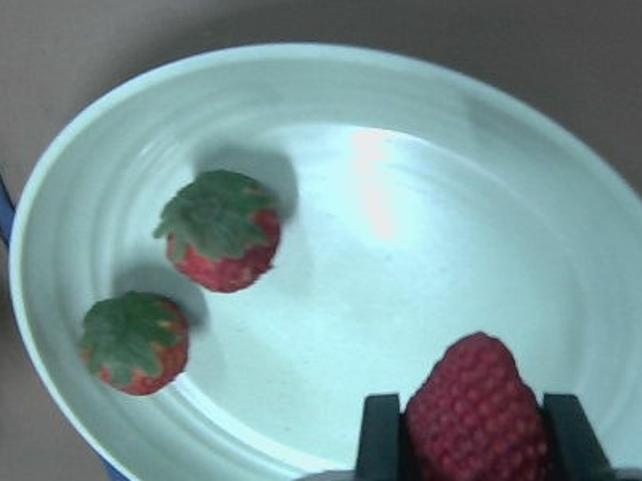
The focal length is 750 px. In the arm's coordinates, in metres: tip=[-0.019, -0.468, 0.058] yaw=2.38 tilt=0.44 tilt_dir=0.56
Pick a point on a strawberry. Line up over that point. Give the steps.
Strawberry: pixel (474, 419)
Going straight down, the gripper lands at: (474, 431)
Gap right in the picture ≈ 0.000 m
Gap up in the picture ≈ 0.020 m
Picture right, in the arm's axes = (cos(yaw), sin(yaw)) = (cos(2.38), sin(2.38)) = (-0.724, 0.690)
Picture up, in the arm's axes = (-sin(yaw), cos(yaw)) = (-0.690, -0.724)
Move = gap right · picture right + gap up · picture up = 0.000 · (-0.724, 0.690) + 0.020 · (-0.690, -0.724) = (-0.014, -0.014) m
New position = tip + move = (-0.019, -0.468) + (-0.014, -0.014) = (-0.033, -0.482) m
Length of the move = √((-0.014)² + (-0.014)²) = 0.01980 m
Lined up before the move (within 0.02 m)? 0.01980 < 0.02, so yes
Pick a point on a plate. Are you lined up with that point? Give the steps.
Plate: pixel (445, 212)
Going straight down, the gripper lands at: (474, 431)
Gap right in the picture ≈ -0.012 m
Gap up in the picture ≈ 0.012 m
Picture right, in the arm's axes = (cos(yaw), sin(yaw)) = (cos(2.38), sin(2.38)) = (-0.724, 0.690)
Picture up, in the arm's axes = (-sin(yaw), cos(yaw)) = (-0.690, -0.724)
Move = gap right · picture right + gap up · picture up = -0.012 · (-0.724, 0.690) + 0.012 · (-0.690, -0.724) = (0.000, -0.017) m
New position = tip + move = (-0.019, -0.468) + (0.000, -0.017) = (-0.019, -0.485) m
Length of the move = √(0.000² + (-0.017)²) = 0.017 m
Lined up (within 0.02 m)? 0.017 < 0.02, so yes
